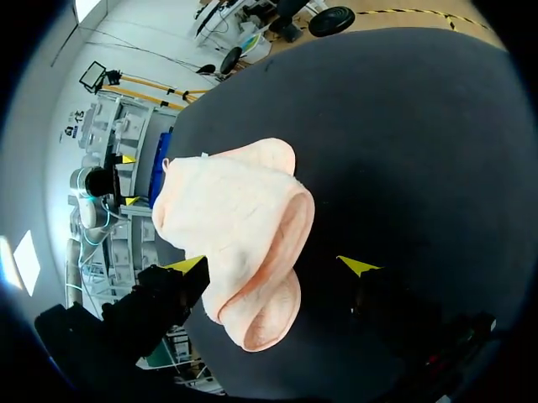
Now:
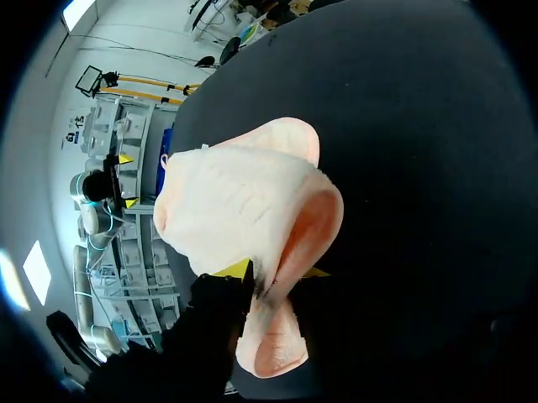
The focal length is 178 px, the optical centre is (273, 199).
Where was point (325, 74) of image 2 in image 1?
[308, 103]
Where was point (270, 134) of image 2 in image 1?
[258, 152]
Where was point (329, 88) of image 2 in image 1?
[310, 116]
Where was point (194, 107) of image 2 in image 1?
[194, 118]
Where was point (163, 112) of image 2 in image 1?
[161, 116]
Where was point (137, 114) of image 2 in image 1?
[136, 115]
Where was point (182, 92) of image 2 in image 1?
[181, 97]
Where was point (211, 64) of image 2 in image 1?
[212, 72]
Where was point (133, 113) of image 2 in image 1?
[132, 114]
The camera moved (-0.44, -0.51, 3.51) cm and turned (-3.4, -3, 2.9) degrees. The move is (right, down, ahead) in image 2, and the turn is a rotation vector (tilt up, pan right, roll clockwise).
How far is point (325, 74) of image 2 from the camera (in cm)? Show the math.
In image 1: (308, 103)
Lens distortion: too large to triangulate
Depth ≈ 11.1 cm
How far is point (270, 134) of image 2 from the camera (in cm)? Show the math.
In image 1: (258, 152)
Lens distortion: small
Without the rotation = (258, 152) rotated by (3.4, 3, -2.9) degrees = (265, 141)
Disparity in y = 141 − 134 = 7 px, too small to triangulate
Depth ≈ 14.3 cm
